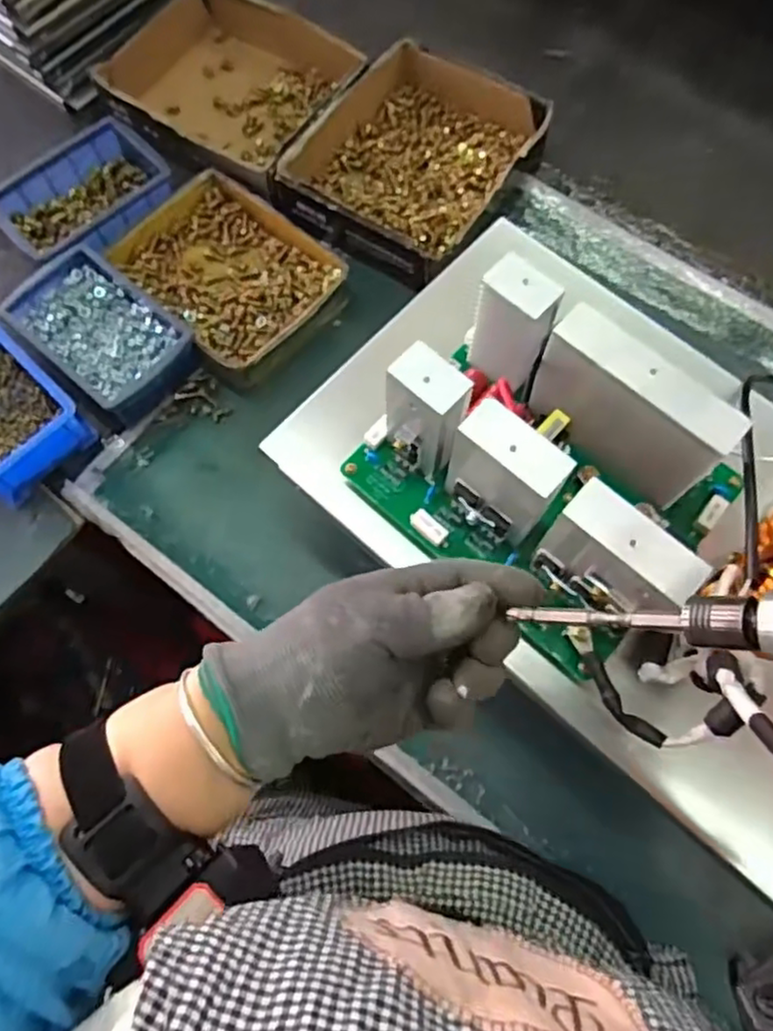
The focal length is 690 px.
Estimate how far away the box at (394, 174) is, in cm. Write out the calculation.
Edges: (492, 75), (348, 249)
Real span ≈ 21.1 cm
Span in the image = √((492 − 348)² + (249 − 75)²) = 226 px
Distance from the camera = focal length × real span / span in the image = 690 × 21.1 / 226 = 64.4 cm
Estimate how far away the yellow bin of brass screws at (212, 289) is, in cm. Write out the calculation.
Edges: (165, 202), (304, 343)
Real span ≈ 17.5 cm
Span in the image = √((304 − 165)² + (343 − 202)²) = 198 px
Distance from the camera = focal length × real span / span in the image = 690 × 17.5 / 198 = 61.0 cm
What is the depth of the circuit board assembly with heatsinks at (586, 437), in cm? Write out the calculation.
Edges: (385, 394), (683, 598)
Real span ≈ 19.9 cm
Span in the image = √((683 − 385)² + (598 − 394)²) = 361 px
Distance from the camera = focal length × real span / span in the image = 690 × 19.9 / 361 = 38.0 cm
